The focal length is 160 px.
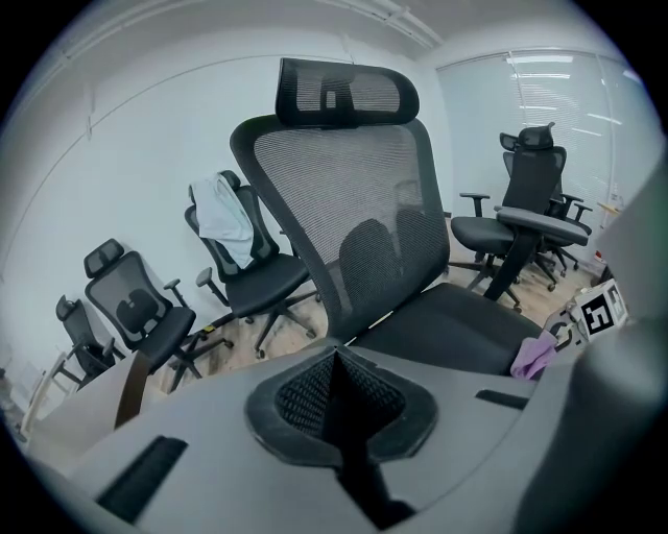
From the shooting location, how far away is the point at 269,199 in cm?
25.1

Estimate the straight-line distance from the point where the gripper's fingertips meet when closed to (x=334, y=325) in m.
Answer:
0.22

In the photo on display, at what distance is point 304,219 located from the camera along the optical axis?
280 millimetres

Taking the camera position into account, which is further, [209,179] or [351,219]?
[209,179]

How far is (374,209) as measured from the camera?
13.07 inches

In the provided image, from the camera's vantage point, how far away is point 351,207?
0.31 m

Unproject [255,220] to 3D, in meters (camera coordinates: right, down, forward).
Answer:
(-0.551, -0.345, 1.014)

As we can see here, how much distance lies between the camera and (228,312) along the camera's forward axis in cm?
126.8

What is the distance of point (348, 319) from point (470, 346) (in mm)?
322

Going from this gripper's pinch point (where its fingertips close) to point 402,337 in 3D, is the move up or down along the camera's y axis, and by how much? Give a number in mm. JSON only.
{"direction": "down", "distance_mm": 132}

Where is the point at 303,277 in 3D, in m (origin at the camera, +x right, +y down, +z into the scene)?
(-0.171, 0.047, 0.870)

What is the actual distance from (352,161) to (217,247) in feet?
3.28

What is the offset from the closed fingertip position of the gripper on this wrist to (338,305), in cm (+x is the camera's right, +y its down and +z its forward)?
(0.2, 2.0, 20.8)

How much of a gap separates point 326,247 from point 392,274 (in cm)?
18.6

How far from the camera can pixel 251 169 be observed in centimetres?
23.0

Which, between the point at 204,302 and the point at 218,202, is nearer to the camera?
the point at 218,202

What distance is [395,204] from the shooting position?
34.9 cm

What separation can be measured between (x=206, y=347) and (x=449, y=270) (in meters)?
2.00

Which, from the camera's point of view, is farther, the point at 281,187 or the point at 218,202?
the point at 218,202

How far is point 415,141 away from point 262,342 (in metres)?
1.34

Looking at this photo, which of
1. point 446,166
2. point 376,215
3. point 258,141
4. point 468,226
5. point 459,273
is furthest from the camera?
point 446,166

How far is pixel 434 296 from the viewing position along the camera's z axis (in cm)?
47.2

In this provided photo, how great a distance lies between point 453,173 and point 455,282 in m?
1.85

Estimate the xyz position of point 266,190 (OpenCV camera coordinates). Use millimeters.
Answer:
(-118, -139, 248)

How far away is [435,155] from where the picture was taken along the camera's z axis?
1.64m

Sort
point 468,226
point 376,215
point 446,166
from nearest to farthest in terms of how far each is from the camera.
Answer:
point 376,215, point 468,226, point 446,166

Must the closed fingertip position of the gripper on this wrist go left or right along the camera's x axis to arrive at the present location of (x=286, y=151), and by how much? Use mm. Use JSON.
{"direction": "left", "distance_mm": 98}
